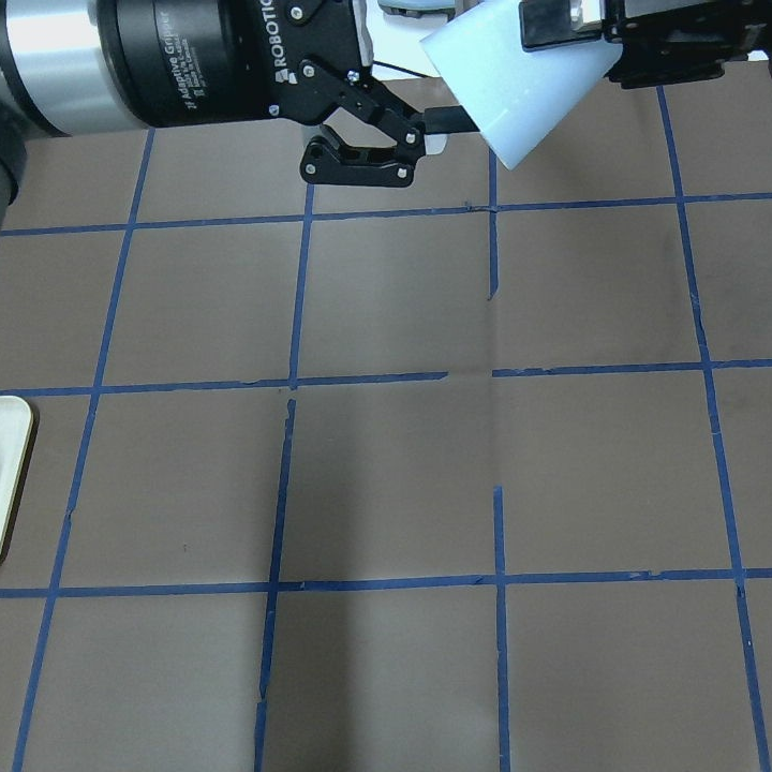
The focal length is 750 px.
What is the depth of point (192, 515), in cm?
83.3
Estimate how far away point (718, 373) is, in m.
0.867
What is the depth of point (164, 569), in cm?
80.6
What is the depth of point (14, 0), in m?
0.331
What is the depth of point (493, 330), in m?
0.905
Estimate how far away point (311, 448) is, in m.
0.860
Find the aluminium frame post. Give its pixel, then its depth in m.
(459, 6), 0.381 m
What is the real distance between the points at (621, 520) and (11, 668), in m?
0.653
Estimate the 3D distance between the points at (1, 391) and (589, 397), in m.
0.707
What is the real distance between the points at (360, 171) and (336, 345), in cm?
53.4
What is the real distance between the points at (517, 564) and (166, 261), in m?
0.601
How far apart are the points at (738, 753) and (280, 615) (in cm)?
47.0
